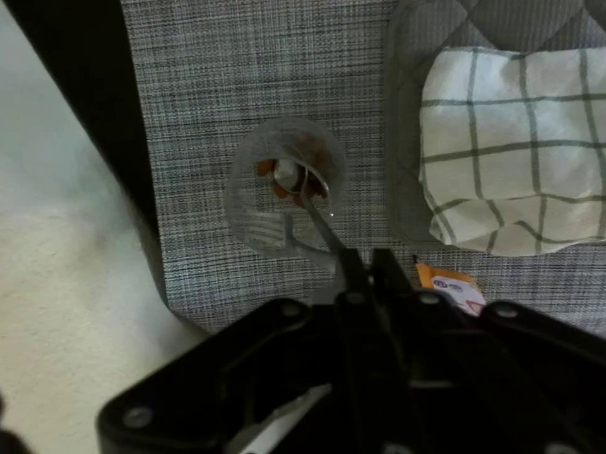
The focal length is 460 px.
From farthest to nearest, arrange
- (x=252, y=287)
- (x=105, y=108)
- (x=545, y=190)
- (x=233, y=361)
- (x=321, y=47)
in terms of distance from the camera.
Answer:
(x=252, y=287) → (x=105, y=108) → (x=321, y=47) → (x=545, y=190) → (x=233, y=361)

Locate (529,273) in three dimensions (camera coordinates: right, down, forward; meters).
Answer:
(0.196, 0.041, 0.414)

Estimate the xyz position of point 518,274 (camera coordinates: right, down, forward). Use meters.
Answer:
(0.188, 0.042, 0.416)

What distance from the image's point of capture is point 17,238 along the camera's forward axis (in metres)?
0.29

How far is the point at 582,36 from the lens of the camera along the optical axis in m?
0.33

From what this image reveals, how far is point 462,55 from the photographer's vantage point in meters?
0.33

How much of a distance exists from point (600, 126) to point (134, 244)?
0.36 metres

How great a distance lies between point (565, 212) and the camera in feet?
0.99

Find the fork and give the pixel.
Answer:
(278,231)

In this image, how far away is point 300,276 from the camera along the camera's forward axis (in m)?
0.43

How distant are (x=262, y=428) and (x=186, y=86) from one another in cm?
32.0

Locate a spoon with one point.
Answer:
(320, 222)

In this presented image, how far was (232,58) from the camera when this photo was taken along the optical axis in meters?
0.36

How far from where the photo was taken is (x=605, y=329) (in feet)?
1.42

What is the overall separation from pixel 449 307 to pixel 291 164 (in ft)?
0.90

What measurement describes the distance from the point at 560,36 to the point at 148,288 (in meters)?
0.38

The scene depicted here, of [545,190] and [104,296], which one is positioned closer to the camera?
[545,190]

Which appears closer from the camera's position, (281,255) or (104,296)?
(104,296)

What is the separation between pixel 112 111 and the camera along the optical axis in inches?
15.21
